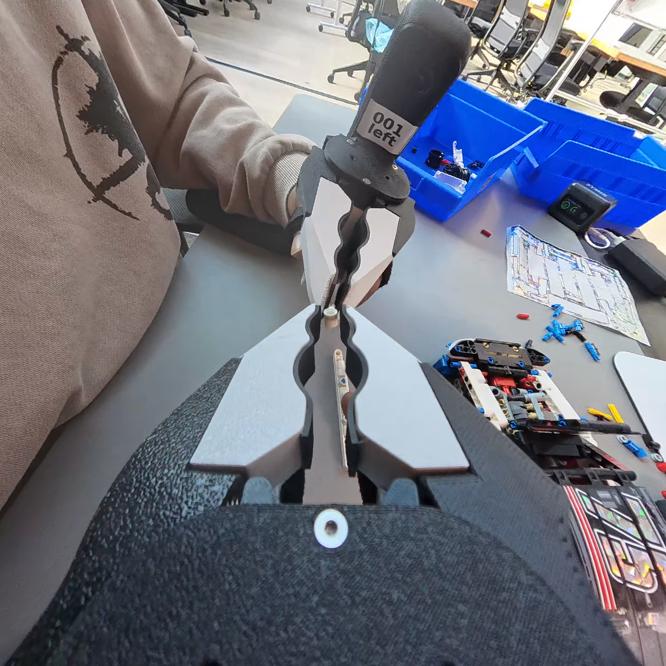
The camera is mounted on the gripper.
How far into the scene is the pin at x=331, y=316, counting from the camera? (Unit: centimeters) The depth of the pin at x=331, y=316 is 14.8 centimeters.
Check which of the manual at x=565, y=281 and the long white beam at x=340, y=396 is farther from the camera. In this photo, of the manual at x=565, y=281 and the long white beam at x=340, y=396, the more distant one is the manual.
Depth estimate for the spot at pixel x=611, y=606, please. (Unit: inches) Looking through the camera, the spot at pixel x=611, y=606 is about 5.6 inches away.
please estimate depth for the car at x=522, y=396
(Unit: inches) Relative to the camera, the car at x=522, y=396 sits at a depth of 9.8 inches.
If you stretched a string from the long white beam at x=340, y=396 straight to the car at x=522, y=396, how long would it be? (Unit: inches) The vector from the long white beam at x=340, y=396 to the car at x=522, y=396 has a length of 6.4 inches.
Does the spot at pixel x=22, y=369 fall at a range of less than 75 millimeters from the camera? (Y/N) N.
